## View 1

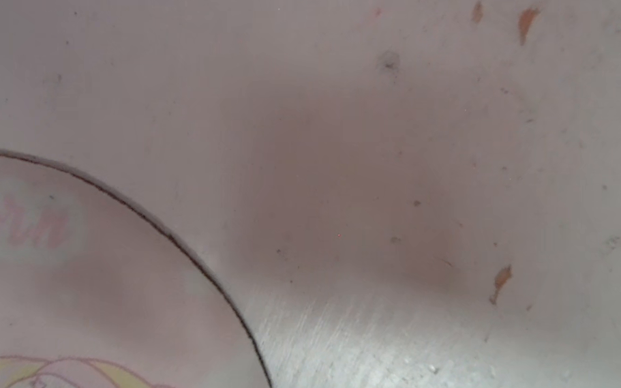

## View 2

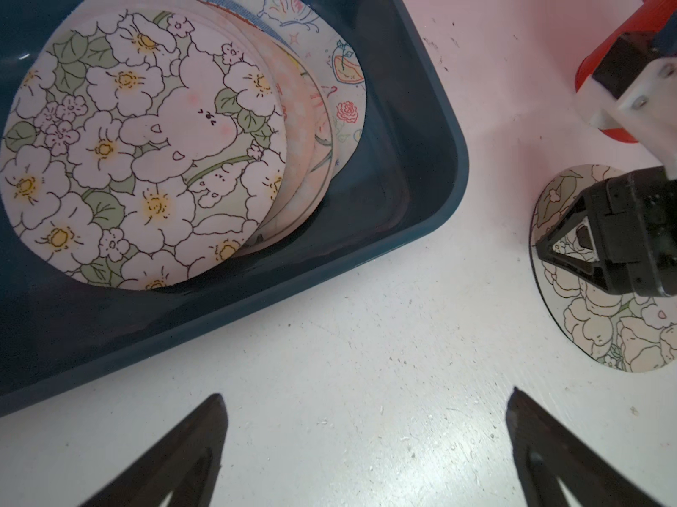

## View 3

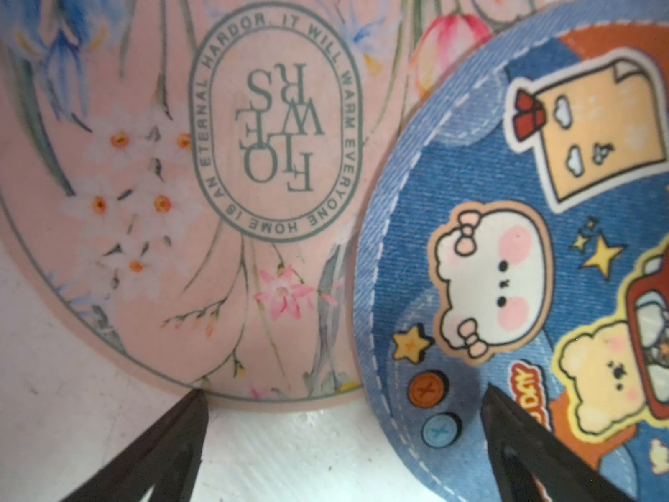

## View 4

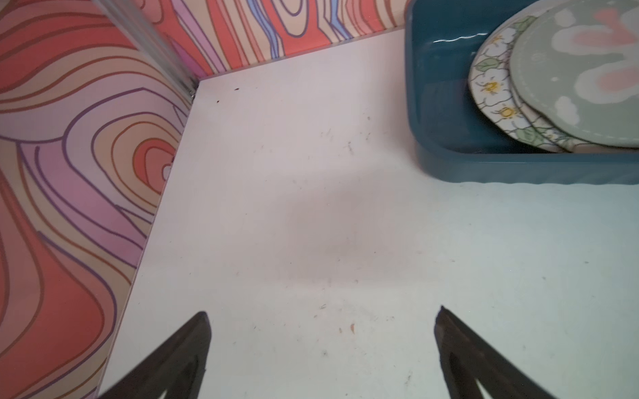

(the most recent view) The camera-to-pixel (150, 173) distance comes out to 15.5 inches.
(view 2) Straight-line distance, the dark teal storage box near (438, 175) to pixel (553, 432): 5.9 inches.
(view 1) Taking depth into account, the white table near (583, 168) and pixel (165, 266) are 4.6 inches apart.
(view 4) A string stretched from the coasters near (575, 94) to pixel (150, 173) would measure 22.4 inches.
